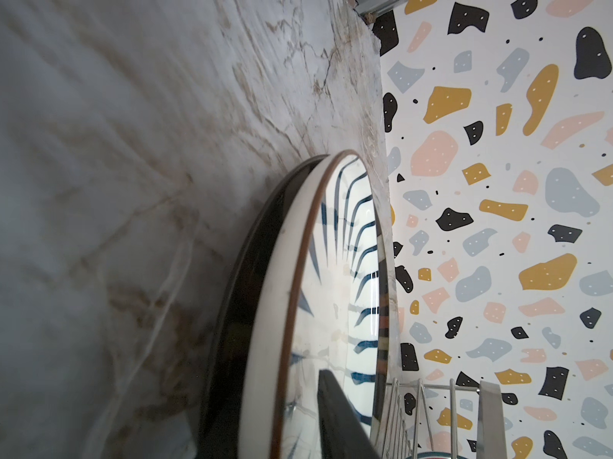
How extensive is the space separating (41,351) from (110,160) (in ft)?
0.171

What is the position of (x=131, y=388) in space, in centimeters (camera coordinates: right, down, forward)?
(-5.7, 4.8, 7.6)

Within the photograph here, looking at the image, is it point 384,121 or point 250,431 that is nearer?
point 250,431

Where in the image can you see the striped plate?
(336, 286)

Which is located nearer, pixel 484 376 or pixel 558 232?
pixel 558 232

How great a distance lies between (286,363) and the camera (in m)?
0.062

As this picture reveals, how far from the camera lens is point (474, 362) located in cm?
43.7

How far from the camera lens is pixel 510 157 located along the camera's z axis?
354 millimetres

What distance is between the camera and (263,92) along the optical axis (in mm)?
141

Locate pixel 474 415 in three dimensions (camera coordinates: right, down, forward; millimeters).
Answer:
(290, 305, 459)

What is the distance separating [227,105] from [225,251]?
63mm

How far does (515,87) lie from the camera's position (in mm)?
336

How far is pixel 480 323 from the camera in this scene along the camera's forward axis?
0.419 m

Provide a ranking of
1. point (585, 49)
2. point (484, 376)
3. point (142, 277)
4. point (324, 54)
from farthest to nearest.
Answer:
point (484, 376), point (585, 49), point (324, 54), point (142, 277)

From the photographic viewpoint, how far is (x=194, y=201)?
0.100 meters

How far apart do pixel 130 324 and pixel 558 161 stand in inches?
17.68

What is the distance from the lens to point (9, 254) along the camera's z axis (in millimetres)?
55

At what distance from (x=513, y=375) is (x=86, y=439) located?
0.540m
